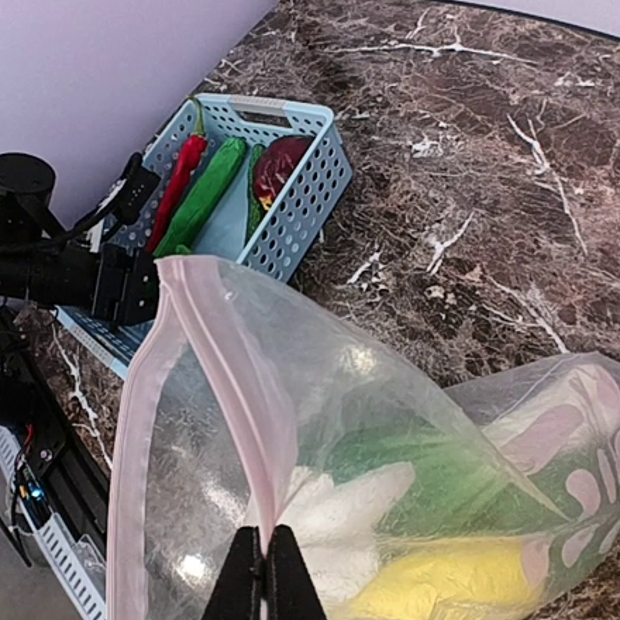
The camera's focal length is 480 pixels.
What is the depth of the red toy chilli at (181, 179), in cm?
55.1
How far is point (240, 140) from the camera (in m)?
0.53
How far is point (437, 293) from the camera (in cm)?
37.9
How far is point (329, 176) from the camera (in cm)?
43.4
